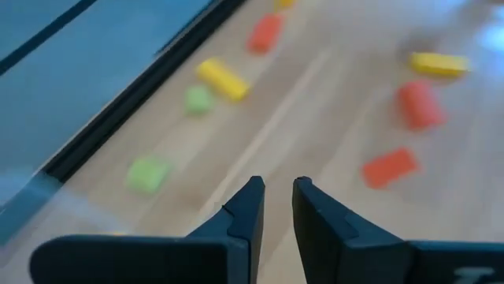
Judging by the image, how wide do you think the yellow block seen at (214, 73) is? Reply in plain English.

Close to 3.2 cm.

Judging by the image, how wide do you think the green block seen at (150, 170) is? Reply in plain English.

Close to 3.7 cm.

